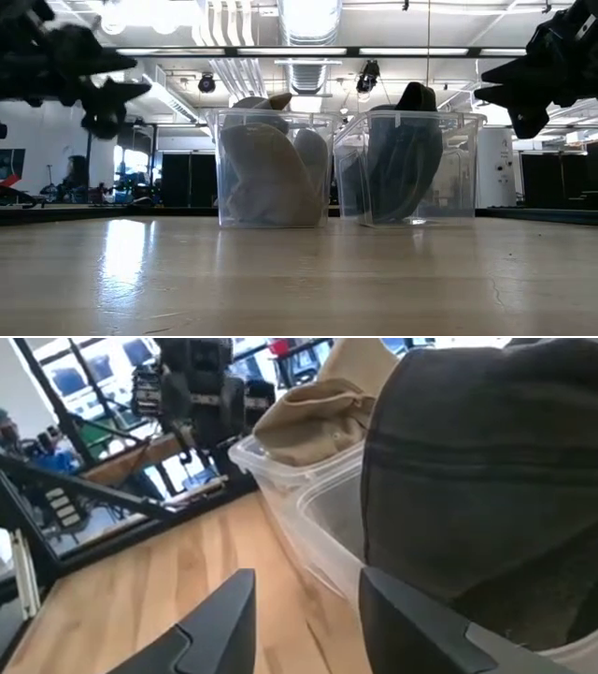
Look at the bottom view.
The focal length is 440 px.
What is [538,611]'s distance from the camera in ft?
0.57

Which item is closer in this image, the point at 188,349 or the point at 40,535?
the point at 188,349

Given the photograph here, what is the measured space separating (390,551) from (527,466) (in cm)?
5.7

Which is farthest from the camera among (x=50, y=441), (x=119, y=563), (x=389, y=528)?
(x=50, y=441)

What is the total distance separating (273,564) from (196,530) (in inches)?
9.69

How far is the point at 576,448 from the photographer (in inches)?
5.79

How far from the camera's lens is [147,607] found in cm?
52.3

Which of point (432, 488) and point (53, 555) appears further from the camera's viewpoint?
point (53, 555)

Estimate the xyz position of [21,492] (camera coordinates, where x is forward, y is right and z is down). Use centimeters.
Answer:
(71.2, -47.2, -2.3)

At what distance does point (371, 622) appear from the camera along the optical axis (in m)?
0.10

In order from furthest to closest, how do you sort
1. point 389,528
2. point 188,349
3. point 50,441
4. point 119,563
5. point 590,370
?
point 50,441, point 119,563, point 188,349, point 389,528, point 590,370

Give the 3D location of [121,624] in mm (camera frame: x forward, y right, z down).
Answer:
(513, -216, 143)

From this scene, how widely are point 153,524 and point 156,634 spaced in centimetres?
34.2

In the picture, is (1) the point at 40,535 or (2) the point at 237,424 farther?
(1) the point at 40,535

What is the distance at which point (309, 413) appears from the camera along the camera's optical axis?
37.4 centimetres

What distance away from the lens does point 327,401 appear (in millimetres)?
383

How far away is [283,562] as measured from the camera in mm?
508

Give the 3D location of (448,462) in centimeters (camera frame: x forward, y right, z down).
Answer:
(15.1, 5.0, -1.4)

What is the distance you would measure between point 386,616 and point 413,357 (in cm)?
10.2

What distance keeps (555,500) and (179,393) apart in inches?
18.70

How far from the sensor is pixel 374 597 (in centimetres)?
9.3

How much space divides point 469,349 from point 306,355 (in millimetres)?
4110

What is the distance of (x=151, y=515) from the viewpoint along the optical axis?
757 mm
